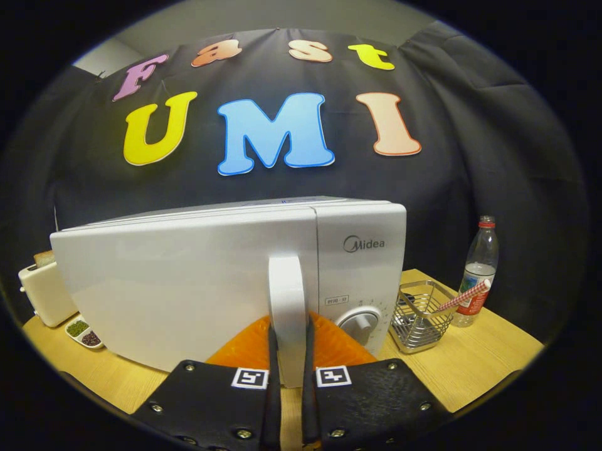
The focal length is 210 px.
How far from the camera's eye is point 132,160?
0.49 m

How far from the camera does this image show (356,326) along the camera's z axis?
13.4 cm

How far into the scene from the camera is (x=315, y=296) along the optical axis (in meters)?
0.13

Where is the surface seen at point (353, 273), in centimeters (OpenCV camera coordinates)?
(3.7, 3.8, 13.6)

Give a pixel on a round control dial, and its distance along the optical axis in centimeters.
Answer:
[359, 324], 13.1 centimeters

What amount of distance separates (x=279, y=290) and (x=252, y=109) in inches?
25.28

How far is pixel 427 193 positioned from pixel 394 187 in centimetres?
11.4

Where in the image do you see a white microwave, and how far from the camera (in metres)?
[211,275], 0.121 metres

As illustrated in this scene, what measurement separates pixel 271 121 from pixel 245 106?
113 millimetres

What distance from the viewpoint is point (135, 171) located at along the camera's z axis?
49.4 cm

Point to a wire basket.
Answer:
(421,317)

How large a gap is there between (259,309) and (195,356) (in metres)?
0.10

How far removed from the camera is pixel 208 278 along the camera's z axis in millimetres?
121

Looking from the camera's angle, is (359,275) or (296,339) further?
(359,275)

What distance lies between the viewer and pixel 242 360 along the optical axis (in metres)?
0.07

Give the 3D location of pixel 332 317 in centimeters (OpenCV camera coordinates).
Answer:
(2.4, 7.8, 13.8)

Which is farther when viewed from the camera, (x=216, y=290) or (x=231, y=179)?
(x=231, y=179)

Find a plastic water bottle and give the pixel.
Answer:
(476,275)

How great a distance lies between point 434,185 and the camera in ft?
1.75

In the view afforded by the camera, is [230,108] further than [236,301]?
Yes

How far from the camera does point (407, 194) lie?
0.55m

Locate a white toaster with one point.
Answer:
[46, 291]
